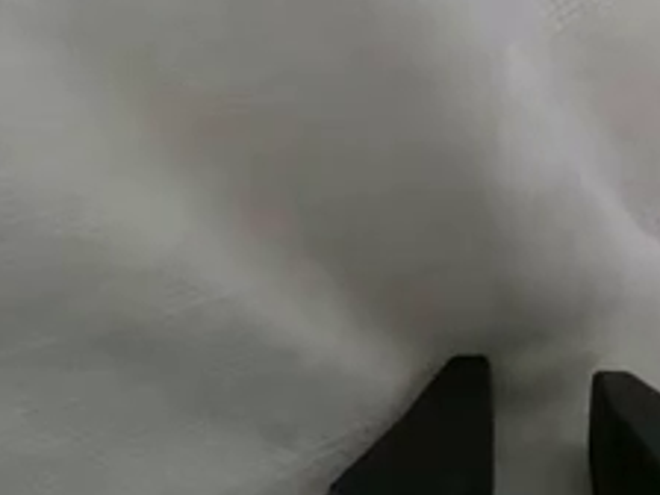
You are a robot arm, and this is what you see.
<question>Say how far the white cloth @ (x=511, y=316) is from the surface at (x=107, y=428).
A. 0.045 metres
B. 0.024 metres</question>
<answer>A</answer>
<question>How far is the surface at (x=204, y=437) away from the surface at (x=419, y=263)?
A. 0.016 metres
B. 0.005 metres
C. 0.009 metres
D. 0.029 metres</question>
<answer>D</answer>
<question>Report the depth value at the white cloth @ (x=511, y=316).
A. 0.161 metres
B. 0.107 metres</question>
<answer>B</answer>
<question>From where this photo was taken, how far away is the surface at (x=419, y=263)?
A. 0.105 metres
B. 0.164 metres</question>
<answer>A</answer>
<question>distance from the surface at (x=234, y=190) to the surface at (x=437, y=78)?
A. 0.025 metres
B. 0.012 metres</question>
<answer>A</answer>
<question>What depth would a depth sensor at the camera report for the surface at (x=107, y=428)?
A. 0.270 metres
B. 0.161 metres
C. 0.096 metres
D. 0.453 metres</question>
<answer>C</answer>
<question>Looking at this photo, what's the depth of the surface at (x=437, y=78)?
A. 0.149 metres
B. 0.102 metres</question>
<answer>B</answer>
